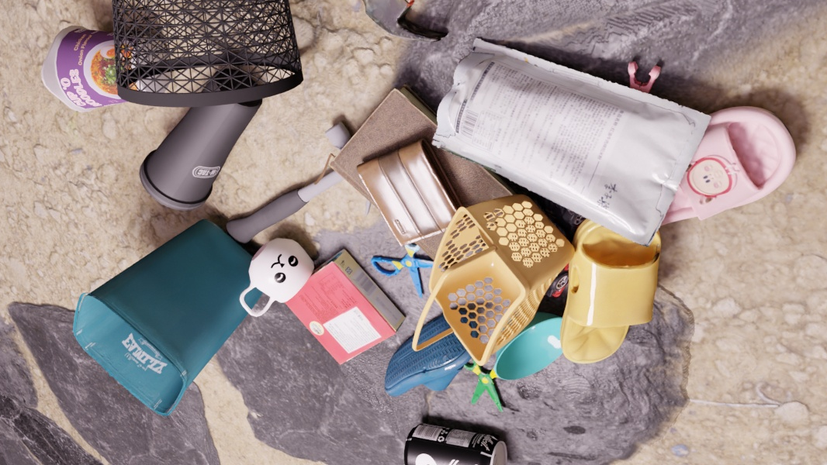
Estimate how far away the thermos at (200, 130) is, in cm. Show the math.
Edges: (252, 78), (153, 198)
Real size across the line of sight ≈ 21.8 cm
Apparent size = √((252 - 153)² + (198 - 78)²) = 156 px
Focal length ≈ 710 px
Depth = focal length × real size / apparent size = 710 × 21.8 / 156 = 99.2 cm
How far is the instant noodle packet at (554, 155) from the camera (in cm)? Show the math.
Edges: (453, 71), (682, 180)
Real size across the line of sight ≈ 27.4 cm
Apparent size = √((682 - 453)² + (180 - 71)²) = 254 px
Depth = focal length × real size / apparent size = 710 × 27.4 / 254 = 76.6 cm
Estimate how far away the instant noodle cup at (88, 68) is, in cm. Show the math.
Edges: (82, 27), (82, 111)
Real size across the line of sight ≈ 11.8 cm
Apparent size = 111 - 27 = 84 px
Depth = focal length × real size / apparent size = 710 × 11.8 / 84 = 99.7 cm
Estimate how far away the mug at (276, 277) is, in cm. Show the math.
Edges: (241, 306), (302, 246)
Real size across the line of sight ≈ 12.7 cm
Apparent size = √((302 - 241)² + (306 - 246)²) = 86 px
Depth = focal length × real size / apparent size = 710 × 12.7 / 86 = 104.8 cm
